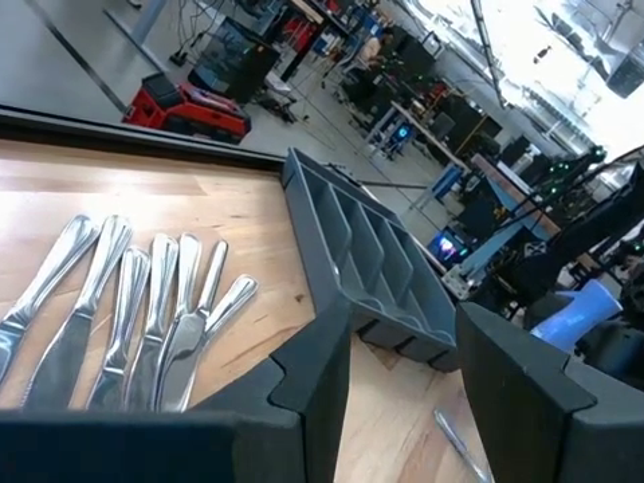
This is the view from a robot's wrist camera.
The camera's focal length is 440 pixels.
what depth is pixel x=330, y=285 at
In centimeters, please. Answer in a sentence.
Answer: The z-distance from the camera to pixel x=330, y=285 is 41.2 centimeters.
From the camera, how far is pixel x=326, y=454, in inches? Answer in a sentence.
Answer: Relative to the camera, pixel x=326, y=454 sits at a depth of 3.1 inches.
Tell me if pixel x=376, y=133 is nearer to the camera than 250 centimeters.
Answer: No.
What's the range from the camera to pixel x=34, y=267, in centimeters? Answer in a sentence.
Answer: The camera sees pixel x=34, y=267 at a depth of 25.7 centimeters.
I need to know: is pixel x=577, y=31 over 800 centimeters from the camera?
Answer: No.
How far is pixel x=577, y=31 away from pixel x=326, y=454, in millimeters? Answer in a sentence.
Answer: The actual distance between pixel x=577, y=31 and pixel x=326, y=454 is close to 4880 millimeters.
